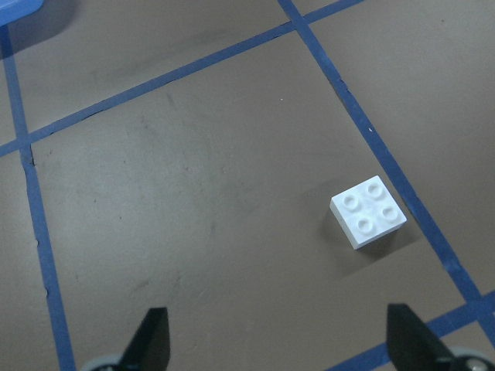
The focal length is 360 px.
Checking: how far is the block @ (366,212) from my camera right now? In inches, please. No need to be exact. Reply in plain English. The estimated depth of the block @ (366,212) from the camera is 8 inches.
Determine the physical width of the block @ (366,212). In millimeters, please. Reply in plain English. Width-wise, the block @ (366,212) comes in at 34 millimeters.
